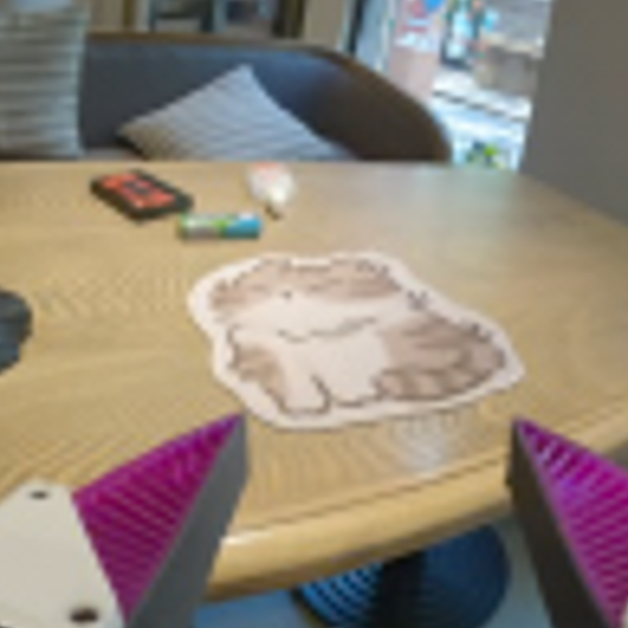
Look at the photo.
Camera distance of the surface at 411,449?
Answer: 353 mm
Of the patterned mouse mat located at 346,333 and the round wooden table located at 501,268, which lies nearer to the camera?
Answer: the patterned mouse mat
The surface at 255,29 is it farther from camera than the surface at 385,171? True or false?
Answer: true
Please compute the straight-line distance between the surface at 385,171 and the surface at 501,100.
Answer: 1081 mm
Which is nearer to the camera, would you say: the surface at 508,624 or the surface at 585,42?
Answer: the surface at 508,624
How far does the surface at 534,67 lie from the point of view of this shot?
Answer: 1563 mm
i need the depth for the surface at 501,100
Answer: 1728 mm
